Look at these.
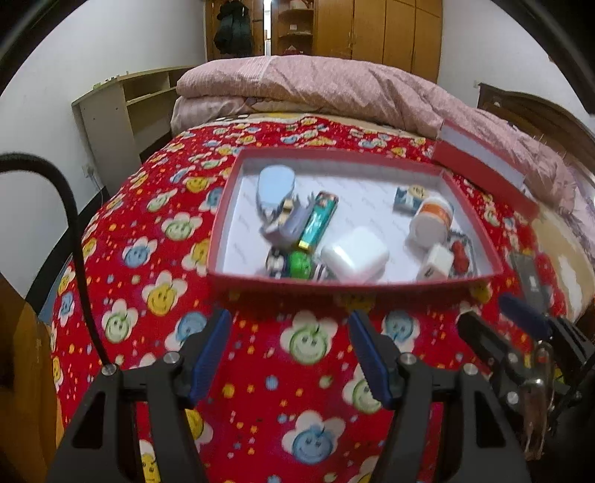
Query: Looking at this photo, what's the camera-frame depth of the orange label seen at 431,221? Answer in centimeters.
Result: Close to 18.0 cm.
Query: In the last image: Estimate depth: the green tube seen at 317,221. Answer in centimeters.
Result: It's roughly 20.6 cm from the lens.
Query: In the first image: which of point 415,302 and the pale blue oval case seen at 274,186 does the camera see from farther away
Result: The pale blue oval case seen at 274,186 lies farther out.
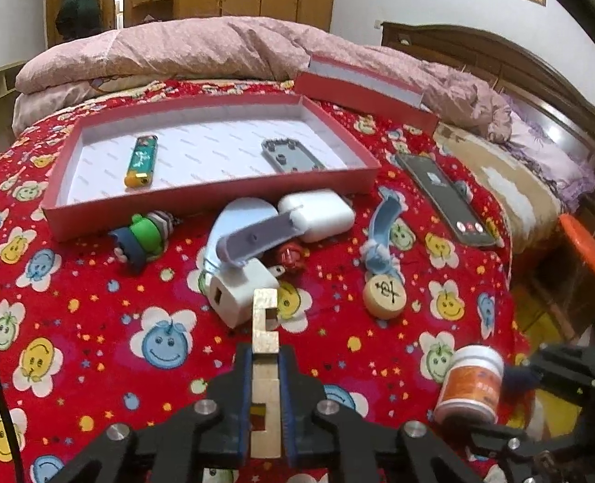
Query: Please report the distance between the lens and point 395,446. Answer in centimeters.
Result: Approximately 6.2 cm.
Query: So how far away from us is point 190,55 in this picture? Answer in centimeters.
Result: Close to 61.5 cm.
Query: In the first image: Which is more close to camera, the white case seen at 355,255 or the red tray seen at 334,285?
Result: The red tray is closer to the camera.
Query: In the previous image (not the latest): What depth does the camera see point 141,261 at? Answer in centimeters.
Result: Depth: 18.6 cm.
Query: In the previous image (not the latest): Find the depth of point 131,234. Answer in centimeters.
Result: Its depth is about 20.4 cm.
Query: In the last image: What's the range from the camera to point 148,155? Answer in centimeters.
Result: Somewhere near 22.5 cm.
